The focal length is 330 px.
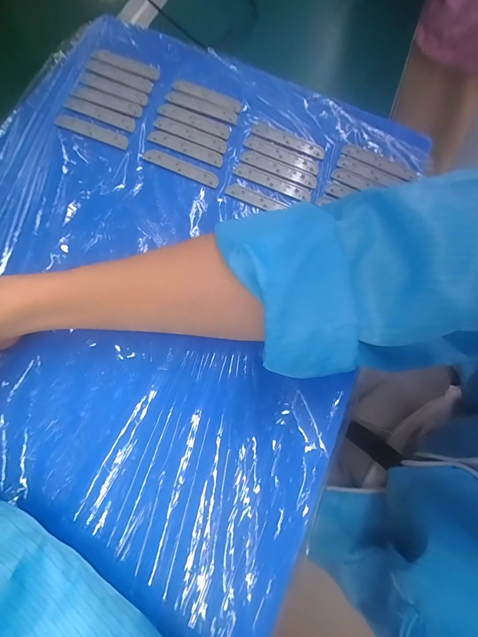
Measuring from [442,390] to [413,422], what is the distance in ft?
0.17

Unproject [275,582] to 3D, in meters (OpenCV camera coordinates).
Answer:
(0.024, 0.173, 0.218)

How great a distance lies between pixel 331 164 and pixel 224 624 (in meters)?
0.38

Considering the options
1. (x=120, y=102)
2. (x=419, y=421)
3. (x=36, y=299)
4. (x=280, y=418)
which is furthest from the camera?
(x=419, y=421)

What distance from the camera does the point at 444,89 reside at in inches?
22.79

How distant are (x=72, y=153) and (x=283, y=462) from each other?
0.34 metres

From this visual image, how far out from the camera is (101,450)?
241 mm

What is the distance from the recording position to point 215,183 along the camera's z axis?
1.037 feet

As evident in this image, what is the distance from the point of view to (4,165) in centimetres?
30.7

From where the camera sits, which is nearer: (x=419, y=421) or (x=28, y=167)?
(x=28, y=167)

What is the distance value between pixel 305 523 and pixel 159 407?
13.1cm

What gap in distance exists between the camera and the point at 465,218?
0.19m

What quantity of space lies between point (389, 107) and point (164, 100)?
0.55m

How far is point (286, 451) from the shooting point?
245 millimetres

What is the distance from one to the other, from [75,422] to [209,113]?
320 mm

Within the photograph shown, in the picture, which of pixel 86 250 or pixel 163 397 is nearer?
pixel 163 397

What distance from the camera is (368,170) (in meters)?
0.33

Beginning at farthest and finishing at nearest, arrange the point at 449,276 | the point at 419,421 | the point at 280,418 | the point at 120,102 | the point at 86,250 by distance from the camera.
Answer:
the point at 419,421
the point at 120,102
the point at 86,250
the point at 280,418
the point at 449,276

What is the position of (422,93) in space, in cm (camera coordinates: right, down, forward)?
(32.7, -40.1, 59.3)

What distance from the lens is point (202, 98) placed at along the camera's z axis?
34.9 centimetres

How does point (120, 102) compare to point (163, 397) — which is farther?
point (120, 102)

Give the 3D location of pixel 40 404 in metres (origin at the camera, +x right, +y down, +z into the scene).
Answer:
(-0.148, 0.064, 0.248)

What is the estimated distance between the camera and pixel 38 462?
9.23 inches
